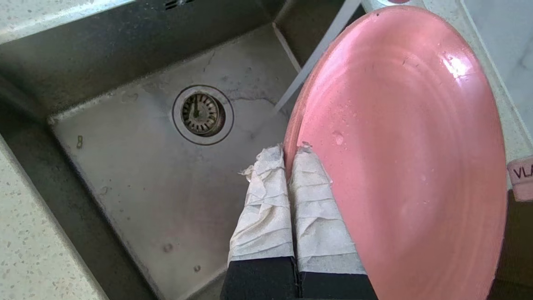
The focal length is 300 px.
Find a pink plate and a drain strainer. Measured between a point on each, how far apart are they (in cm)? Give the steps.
Pink plate: pixel (394, 117), depth ~ 19.5 cm
Drain strainer: pixel (203, 110), depth ~ 58.7 cm
Offset across the image ~ 20.8 cm
Depth offset = 58.7 - 19.5 = 39.2 cm
Distance = sqrt(offset across the image**2 + depth offset**2) = sqrt(20.8**2 + 39.2**2) = 44.4 cm
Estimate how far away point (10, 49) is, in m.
0.324
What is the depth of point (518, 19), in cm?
42.7
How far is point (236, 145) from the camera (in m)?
0.594
